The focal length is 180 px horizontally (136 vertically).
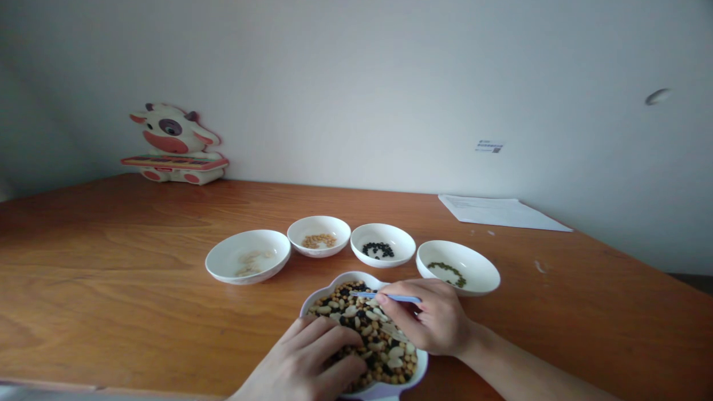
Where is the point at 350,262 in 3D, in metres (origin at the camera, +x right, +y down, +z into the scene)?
(-0.013, 0.160, 0.348)

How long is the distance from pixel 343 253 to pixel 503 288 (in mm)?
286

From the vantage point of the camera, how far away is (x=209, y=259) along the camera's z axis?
0.844 feet

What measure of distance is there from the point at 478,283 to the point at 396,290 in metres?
0.186

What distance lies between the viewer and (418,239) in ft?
1.387

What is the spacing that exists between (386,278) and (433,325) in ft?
0.465

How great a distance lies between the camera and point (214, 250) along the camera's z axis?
269 millimetres

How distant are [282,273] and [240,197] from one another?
15.21 inches

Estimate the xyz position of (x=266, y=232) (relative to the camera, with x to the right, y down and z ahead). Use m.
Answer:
(-0.166, 0.078, 0.317)

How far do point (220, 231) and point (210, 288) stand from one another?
0.183 m

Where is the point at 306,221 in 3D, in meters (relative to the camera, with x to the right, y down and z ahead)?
(-0.103, 0.055, 0.354)

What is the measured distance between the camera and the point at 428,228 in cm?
47.4

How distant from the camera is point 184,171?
0.555 metres

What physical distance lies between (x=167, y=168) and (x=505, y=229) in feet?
3.399

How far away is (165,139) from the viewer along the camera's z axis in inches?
19.75

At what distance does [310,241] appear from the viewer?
36.5cm

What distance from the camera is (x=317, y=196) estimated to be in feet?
1.943

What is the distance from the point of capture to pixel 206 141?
545 millimetres
